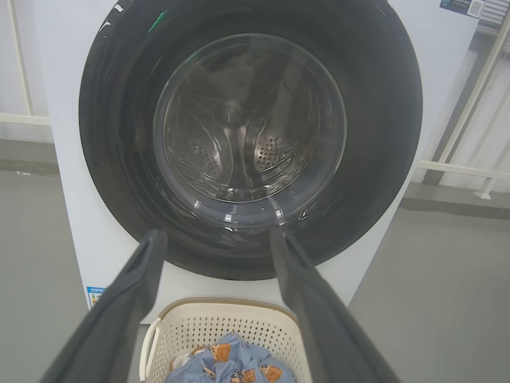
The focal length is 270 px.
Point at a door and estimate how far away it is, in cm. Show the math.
Pixel: (376, 134)
Opposite edges: (81, 140), (418, 140)
Apparent size = 418 - 81 = 337 px
Physical size ≈ 46.4 cm
Distance from the camera = focal length · physical size / apparent size = 270 · 46.4 / 337 = 37.2 cm
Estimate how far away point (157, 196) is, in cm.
43.1
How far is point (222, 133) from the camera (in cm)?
43.8
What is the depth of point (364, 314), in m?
0.709
